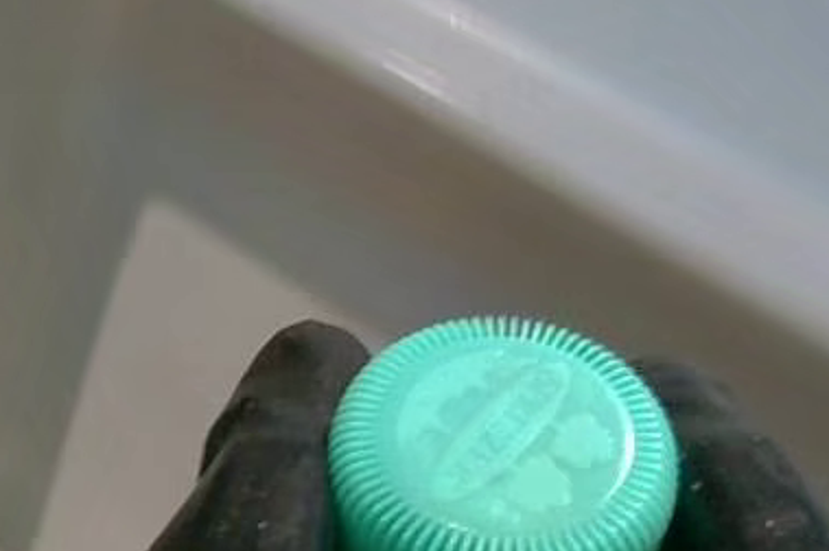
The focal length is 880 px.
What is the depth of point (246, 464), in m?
0.070
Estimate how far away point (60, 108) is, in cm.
29.4
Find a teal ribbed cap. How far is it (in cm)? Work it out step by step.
Location: (504, 484)
Edge pixels: (335, 497), (676, 497)
Span in the image = 676 - 335 = 341 px
Real span ~ 2.8 cm
Depth = focal length * real span / span in the image = 880 * 2.8 / 341 = 7.2 cm
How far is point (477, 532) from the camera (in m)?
0.069
